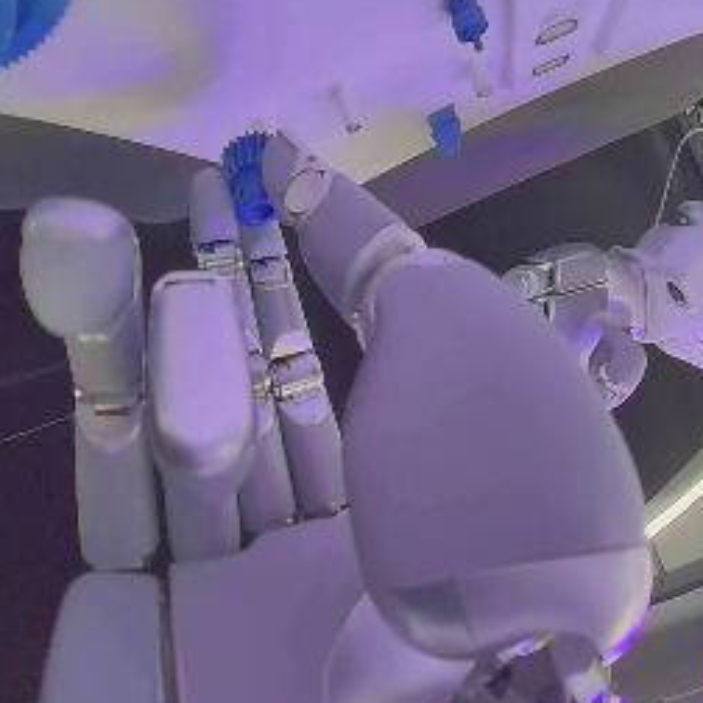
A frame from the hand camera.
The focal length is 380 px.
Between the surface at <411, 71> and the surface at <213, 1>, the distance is 4.4 inches.
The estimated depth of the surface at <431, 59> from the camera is 6.5 inches.
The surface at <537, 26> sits 5.5 inches from the camera.
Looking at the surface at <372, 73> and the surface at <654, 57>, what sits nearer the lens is the surface at <372, 73>.
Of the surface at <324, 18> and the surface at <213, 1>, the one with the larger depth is the surface at <324, 18>.
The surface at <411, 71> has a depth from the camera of 6.7 inches.
